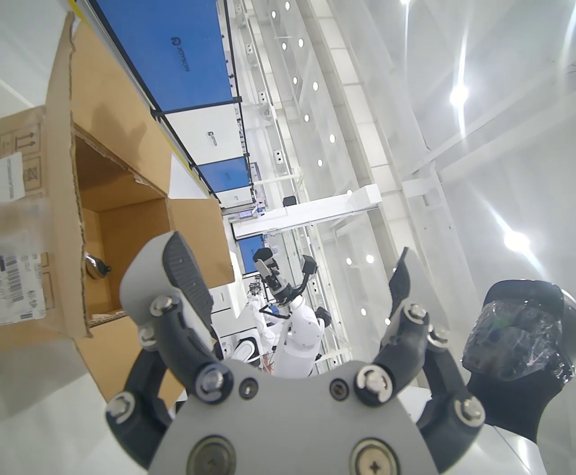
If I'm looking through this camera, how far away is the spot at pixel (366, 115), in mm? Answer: The z-distance from the camera to the spot at pixel (366, 115) is 5237 millimetres.
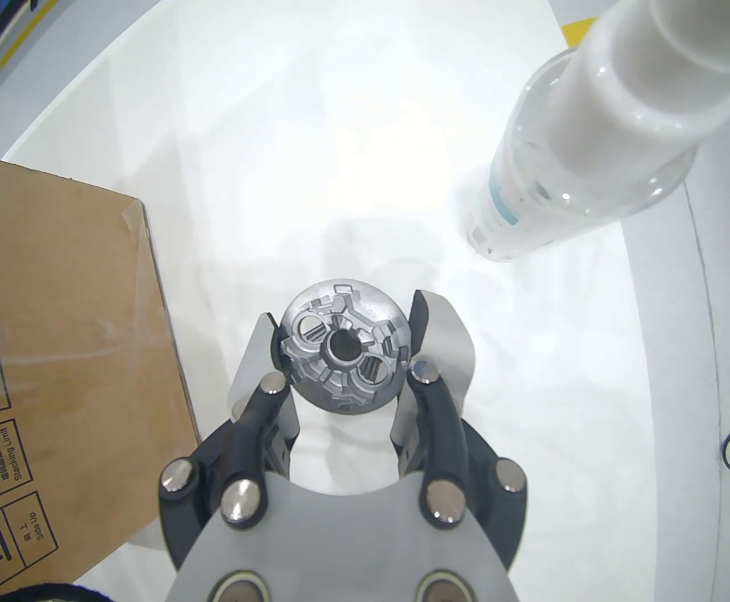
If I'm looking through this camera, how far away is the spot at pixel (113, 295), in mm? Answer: The z-distance from the camera to the spot at pixel (113, 295) is 184 millimetres.
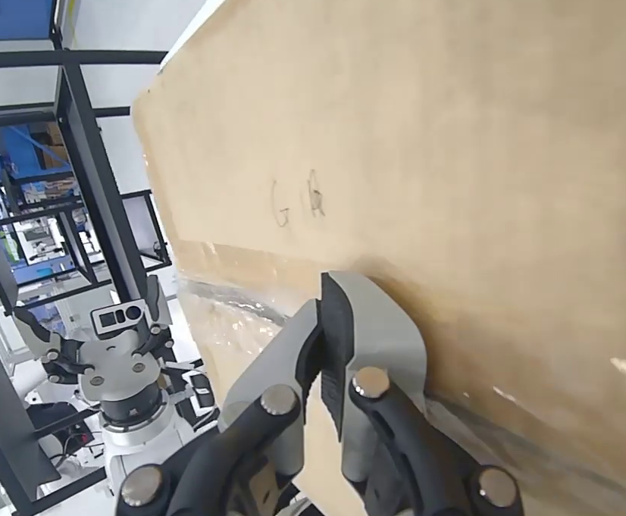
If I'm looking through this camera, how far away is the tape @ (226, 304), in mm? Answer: The z-distance from the camera to the tape @ (226, 304) is 221 millimetres.
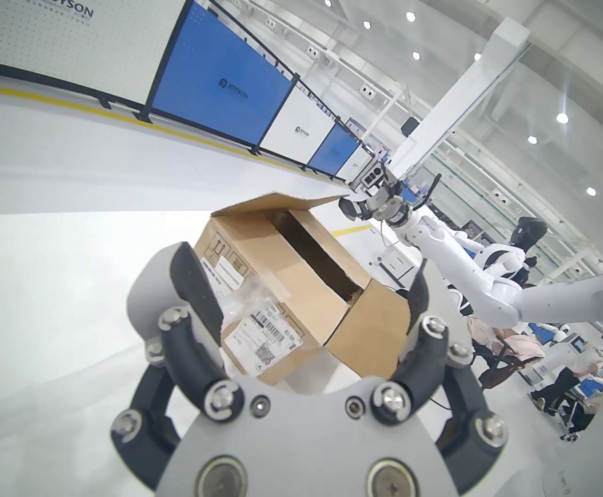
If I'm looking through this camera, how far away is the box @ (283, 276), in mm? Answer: The z-distance from the camera to the box @ (283, 276) is 318 millimetres.
